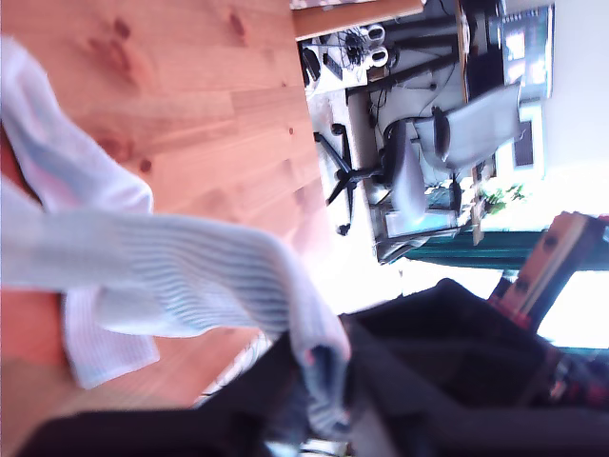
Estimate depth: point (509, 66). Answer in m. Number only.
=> 2.828
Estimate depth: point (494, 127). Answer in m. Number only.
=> 2.205
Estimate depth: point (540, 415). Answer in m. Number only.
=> 0.057
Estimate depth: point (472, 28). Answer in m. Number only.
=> 2.677
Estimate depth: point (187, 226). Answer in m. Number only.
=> 0.144
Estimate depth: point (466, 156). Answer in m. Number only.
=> 2.206
